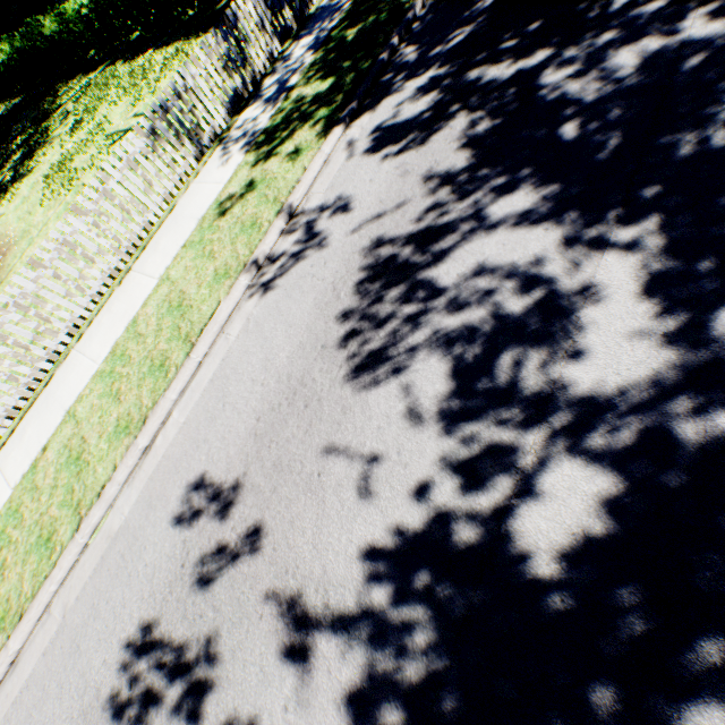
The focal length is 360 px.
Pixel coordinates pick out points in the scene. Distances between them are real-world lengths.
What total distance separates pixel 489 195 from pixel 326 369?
2869mm

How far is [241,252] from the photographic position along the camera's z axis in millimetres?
5797

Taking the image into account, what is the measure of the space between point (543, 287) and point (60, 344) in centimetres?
814

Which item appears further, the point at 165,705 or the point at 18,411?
the point at 18,411

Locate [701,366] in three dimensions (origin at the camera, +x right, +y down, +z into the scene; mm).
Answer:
(2638, 31, 2818)

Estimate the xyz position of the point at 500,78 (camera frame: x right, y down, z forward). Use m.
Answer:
(1.96, -4.04, 5.16)

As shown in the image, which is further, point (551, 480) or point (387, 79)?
point (387, 79)

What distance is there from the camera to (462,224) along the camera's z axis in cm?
434

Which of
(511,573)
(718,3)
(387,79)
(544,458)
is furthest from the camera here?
(387,79)

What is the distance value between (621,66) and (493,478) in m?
5.14

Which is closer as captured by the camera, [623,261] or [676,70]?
[623,261]

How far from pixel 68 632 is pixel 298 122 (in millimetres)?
8361

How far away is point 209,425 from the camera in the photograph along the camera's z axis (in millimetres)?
4684

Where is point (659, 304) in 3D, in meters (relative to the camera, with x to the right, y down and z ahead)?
(2.56, -0.50, 3.12)

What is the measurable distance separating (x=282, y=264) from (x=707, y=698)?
577cm

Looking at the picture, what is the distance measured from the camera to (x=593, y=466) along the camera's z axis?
2836 mm

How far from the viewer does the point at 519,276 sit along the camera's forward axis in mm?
3762

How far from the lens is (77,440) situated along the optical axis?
5.50m

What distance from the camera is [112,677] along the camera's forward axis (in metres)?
3.76

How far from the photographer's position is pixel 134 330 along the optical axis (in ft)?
20.1

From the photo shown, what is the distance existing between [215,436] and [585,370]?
4.12m

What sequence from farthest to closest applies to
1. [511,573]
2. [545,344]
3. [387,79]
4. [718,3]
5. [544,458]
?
[387,79], [718,3], [545,344], [544,458], [511,573]

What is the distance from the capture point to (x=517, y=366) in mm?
3393
